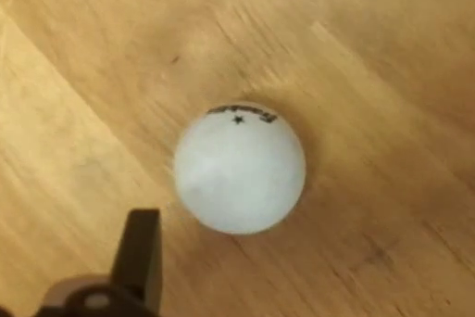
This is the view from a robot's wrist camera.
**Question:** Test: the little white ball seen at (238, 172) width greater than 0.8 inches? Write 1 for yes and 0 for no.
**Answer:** 1

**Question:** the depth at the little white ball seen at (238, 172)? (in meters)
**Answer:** 0.190 meters

